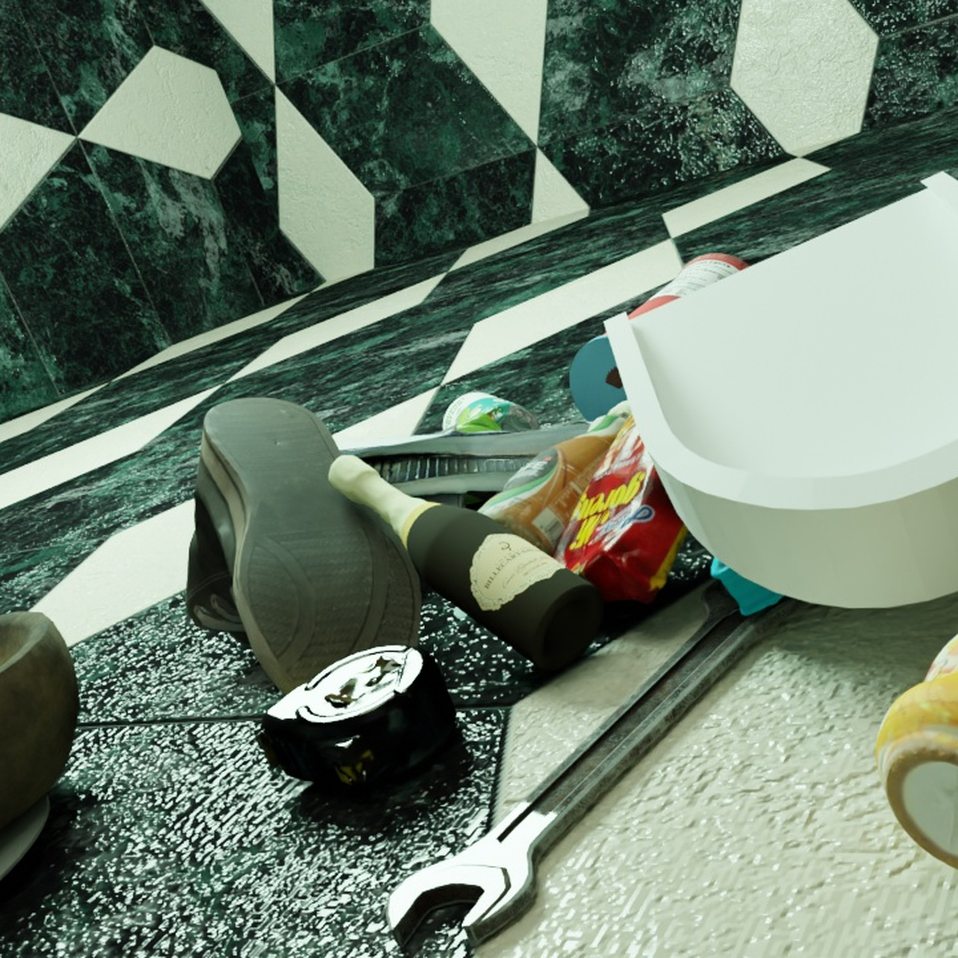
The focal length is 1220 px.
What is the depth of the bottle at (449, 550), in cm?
61.4
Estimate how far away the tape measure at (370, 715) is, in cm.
54.0
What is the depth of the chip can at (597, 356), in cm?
97.2
